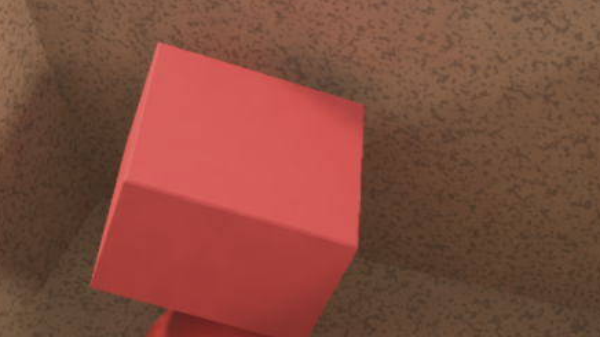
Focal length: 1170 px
Q1. How far away from the viewer does the box at pixel (x=234, y=197) sit?
Options: 21.4 centimetres | 38.6 centimetres
A1. 38.6 centimetres

Q2. Which one is more in the foreground, the point at (x=379, y=238) or the point at (x=436, y=61)?
Options: the point at (x=436, y=61) | the point at (x=379, y=238)
A2. the point at (x=436, y=61)

Q3. I want to know how far the point at (x=121, y=245) is from the camera.
Options: 19.6 centimetres | 39.7 centimetres
A3. 39.7 centimetres

Q4. Tell me: the point at (x=319, y=95) or the point at (x=97, y=168), which is nearer the camera?
Options: the point at (x=97, y=168) | the point at (x=319, y=95)
A4. the point at (x=319, y=95)

